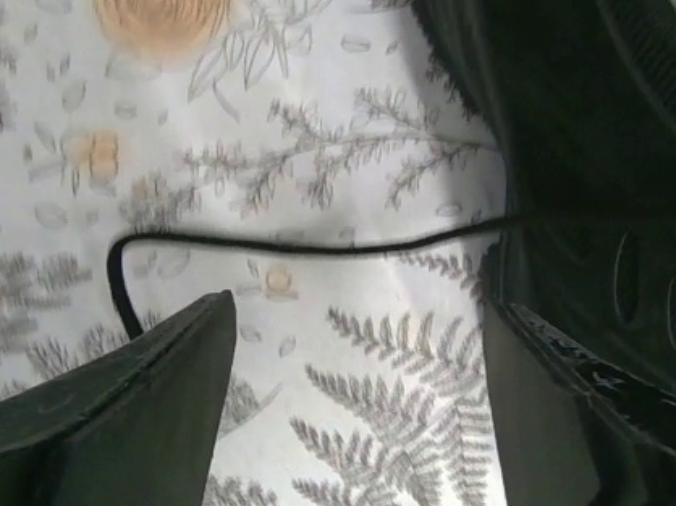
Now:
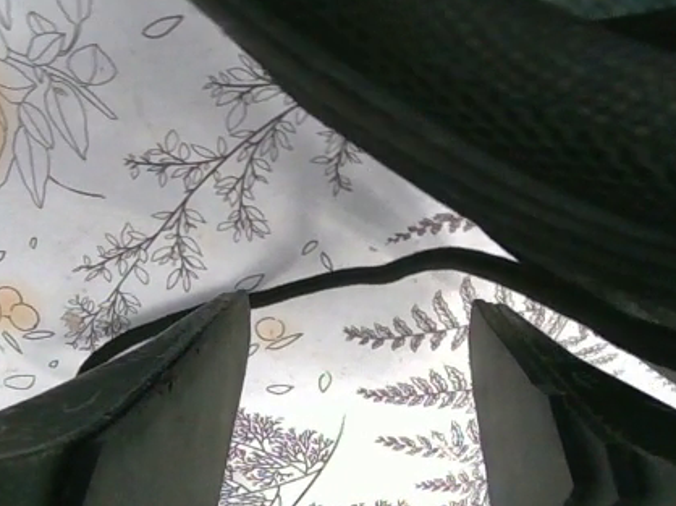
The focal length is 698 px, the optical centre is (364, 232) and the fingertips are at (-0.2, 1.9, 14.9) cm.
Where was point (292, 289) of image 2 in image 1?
[315, 252]
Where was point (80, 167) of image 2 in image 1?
[239, 91]
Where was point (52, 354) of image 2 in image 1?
[98, 210]
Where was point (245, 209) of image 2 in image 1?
[324, 183]
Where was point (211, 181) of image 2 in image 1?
[315, 152]
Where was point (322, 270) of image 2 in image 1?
[345, 248]
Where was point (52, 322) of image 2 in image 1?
[122, 185]
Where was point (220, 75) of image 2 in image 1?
[369, 93]
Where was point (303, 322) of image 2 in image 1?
[305, 285]
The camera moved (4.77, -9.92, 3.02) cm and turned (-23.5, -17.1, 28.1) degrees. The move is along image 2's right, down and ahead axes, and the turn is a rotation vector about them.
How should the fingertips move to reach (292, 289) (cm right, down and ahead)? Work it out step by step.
In image 1: (315, 252)
Lens distortion: small
With the camera's turn undone = (315, 252) rotated by (23.5, 17.1, -28.1) degrees = (466, -72)
Parallax in y = -72 - 289 = -361 px
Pixels from centre = -72 - 232 = -304 px
Depth = (focal length * move down - pixels from centre * move ahead) / parallax = (698 * (-9.92) - (-304) * 3.02) / (-361) = (-6924.16 - (-918.08)) / (-361) = -6006.08 / (-361) = 16.6 cm
Right of the camera = (x - centre x) * depth / focal length = (292 - 364) * 16.6 / 698 = -1.7 cm
Down from the camera = (y - centre y) * depth / focal length = (289 - 232) * 16.6 / 698 = 1.4 cm
From the fingertips = (right, down, depth) - fingertips = (-1.7, 1.4, 16.6) - (-0.2, 1.9, 14.9) = (-1.5, -0.5, 1.7) cm
Between the fingers? maybe
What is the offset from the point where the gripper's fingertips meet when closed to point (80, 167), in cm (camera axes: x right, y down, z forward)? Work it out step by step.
In image 1: (239, 91)
Lens distortion: small
With the camera's turn undone = (239, 91) rotated by (23.5, 17.1, -28.1) degrees = (304, -195)
Parallax in y = -195 - 167 = -362 px
Pixels from centre = -195 - 232 = -427 px
Depth = (focal length * move down - pixels from centre * move ahead) / parallax = (698 * (-9.92) - (-427) * 3.02) / (-362) = (-6924.16 - (-1289.54)) / (-362) = -5634.62 / (-362) = 15.6 cm
Right of the camera = (x - centre x) * depth / focal length = (80 - 364) * 15.6 / 698 = -6.3 cm
Down from the camera = (y - centre y) * depth / focal length = (167 - 232) * 15.6 / 698 = -1.5 cm
From the fingertips = (right, down, depth) - fingertips = (-6.3, -1.5, 15.6) - (-0.2, 1.9, 14.9) = (-6.1, -3.4, 0.7) cm
Between the fingers? no
